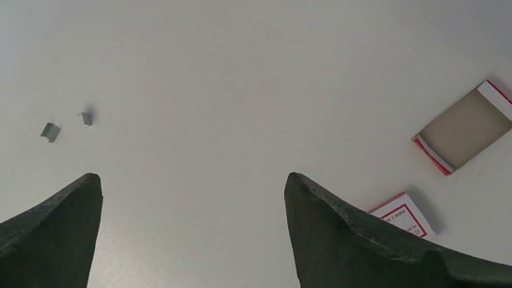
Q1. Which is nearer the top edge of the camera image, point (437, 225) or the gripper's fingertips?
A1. The gripper's fingertips.

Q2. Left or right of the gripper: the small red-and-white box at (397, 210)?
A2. Right.

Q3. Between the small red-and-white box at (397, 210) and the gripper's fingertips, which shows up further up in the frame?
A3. The gripper's fingertips.

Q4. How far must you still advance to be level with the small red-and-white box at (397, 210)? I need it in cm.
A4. 6.5 centimeters.

